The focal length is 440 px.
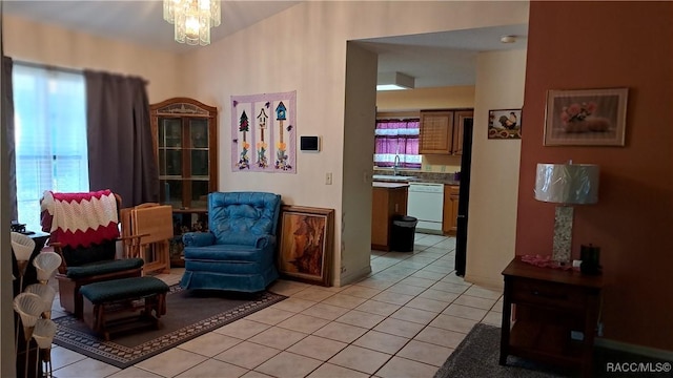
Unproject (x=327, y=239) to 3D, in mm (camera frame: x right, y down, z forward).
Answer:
(-90, 513, 4461)

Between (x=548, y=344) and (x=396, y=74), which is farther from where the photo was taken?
(x=396, y=74)

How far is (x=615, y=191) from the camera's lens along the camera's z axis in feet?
9.95

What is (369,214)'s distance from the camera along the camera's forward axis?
498 cm

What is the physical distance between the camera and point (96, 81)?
14.1ft

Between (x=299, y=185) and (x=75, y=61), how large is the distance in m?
2.41

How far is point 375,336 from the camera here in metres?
3.28

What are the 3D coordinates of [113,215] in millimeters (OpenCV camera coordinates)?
(-2002, 240, 3973)

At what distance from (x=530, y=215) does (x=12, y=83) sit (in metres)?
4.28

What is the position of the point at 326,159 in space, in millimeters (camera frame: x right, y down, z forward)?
(-101, -302, 4473)

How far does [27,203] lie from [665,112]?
16.4ft

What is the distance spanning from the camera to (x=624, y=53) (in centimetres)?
296

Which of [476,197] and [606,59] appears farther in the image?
[476,197]

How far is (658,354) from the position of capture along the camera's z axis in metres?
2.99

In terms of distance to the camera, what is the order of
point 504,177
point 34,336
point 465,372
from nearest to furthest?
point 34,336, point 465,372, point 504,177

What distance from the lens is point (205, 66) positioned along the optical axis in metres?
5.21

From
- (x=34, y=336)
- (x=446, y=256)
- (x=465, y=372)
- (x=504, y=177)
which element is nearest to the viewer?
(x=34, y=336)

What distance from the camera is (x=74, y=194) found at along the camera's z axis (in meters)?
3.80

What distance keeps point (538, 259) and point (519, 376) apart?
0.77 m

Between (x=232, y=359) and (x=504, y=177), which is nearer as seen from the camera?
(x=232, y=359)

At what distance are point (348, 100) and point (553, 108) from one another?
1.92 metres

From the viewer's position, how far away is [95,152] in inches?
172

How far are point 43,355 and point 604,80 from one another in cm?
376
